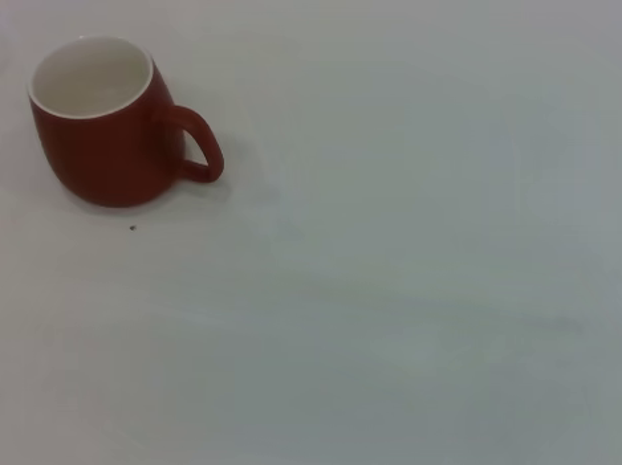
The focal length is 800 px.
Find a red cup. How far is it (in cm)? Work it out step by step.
Location: (106, 119)
Edges: (95, 38), (148, 200)
Size in pixels = sqrt((148 - 95)**2 + (200 - 38)**2) = 170 px
Physical size ~ 11.1 cm
Distance from the camera = focal length * physical size / size in pixels = 800 * 11.1 / 170 = 52.2 cm
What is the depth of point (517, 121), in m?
0.638
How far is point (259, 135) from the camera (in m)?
0.626
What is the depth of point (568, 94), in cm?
65.3
